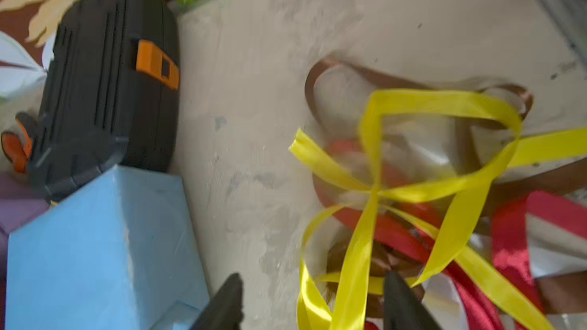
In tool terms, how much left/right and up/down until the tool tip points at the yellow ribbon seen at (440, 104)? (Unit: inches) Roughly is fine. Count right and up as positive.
+4, +0

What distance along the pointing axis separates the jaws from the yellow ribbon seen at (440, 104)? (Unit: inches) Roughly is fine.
6

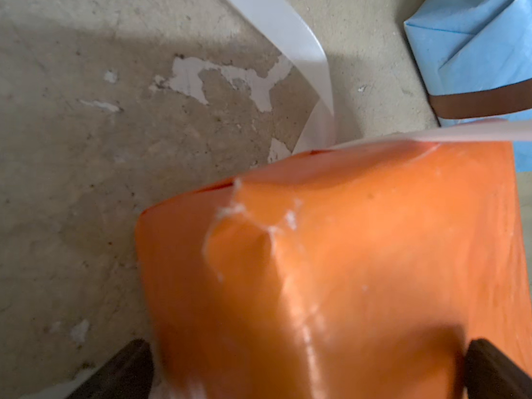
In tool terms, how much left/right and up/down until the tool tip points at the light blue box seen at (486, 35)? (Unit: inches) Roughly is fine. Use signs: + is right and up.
+4, +3

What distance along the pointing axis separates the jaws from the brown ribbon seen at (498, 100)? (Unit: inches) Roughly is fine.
6

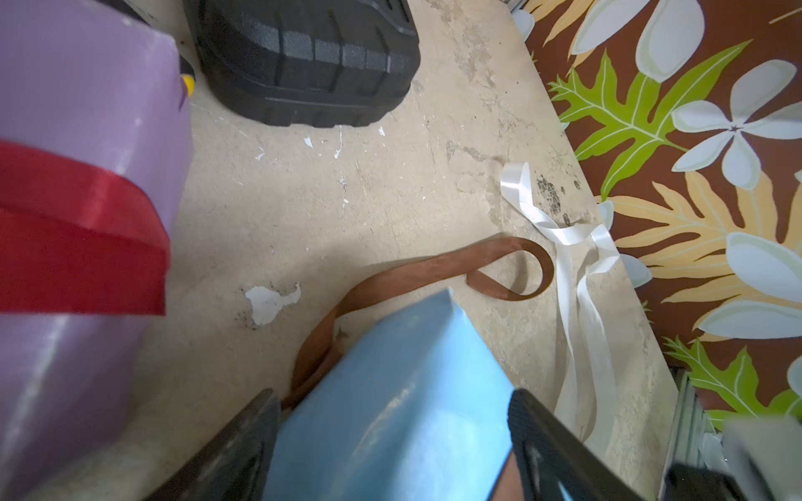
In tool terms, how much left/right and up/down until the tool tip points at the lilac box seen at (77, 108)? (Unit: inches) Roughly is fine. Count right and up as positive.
-3, +3

